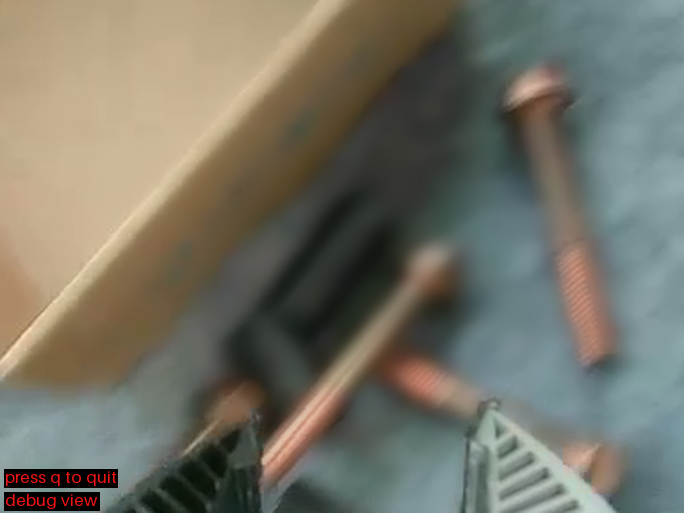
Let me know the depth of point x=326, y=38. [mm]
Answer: 195 mm from the camera.
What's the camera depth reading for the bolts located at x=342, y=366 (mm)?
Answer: Roughly 203 mm from the viewpoint.
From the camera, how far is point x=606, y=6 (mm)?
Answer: Close to 227 mm.
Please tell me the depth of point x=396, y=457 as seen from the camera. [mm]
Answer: Looks like 215 mm.
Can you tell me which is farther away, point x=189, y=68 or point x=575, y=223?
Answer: Point x=189, y=68 lies farther out.
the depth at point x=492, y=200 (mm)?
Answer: Roughly 223 mm.
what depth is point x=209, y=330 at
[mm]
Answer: Close to 235 mm.
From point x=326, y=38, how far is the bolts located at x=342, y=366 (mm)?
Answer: 80 mm
